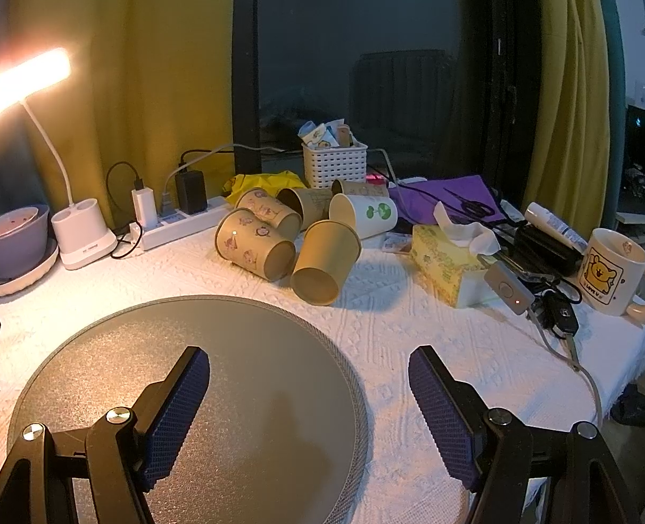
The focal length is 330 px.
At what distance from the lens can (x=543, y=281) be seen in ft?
1.08

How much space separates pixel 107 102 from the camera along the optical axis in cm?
39.6

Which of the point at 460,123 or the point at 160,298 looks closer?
the point at 160,298

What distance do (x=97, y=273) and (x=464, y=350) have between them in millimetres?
479

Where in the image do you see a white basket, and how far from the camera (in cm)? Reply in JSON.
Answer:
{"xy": [335, 164], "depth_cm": 53.7}

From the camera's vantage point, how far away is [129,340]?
0.932 ft

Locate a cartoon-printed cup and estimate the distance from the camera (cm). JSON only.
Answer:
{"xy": [255, 250], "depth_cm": 36.6}

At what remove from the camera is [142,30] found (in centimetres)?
35.5

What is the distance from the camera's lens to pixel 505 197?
38.91 inches

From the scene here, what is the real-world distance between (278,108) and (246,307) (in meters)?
0.48

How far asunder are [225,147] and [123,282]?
26.8 centimetres

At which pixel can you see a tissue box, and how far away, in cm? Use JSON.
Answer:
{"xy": [446, 260], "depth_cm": 35.5}

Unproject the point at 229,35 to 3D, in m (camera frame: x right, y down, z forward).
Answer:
(-0.145, -0.361, 0.417)

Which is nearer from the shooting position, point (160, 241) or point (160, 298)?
point (160, 298)

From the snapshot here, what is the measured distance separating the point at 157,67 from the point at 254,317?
0.41m

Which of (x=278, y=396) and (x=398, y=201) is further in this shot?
(x=398, y=201)

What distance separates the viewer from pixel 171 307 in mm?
335

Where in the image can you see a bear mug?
[617, 271]

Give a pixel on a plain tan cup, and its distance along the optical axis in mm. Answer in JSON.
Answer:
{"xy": [325, 260], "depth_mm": 332}

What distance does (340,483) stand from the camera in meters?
0.18

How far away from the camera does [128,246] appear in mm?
470

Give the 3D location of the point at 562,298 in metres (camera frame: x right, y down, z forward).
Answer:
(0.282, 0.043, 0.307)
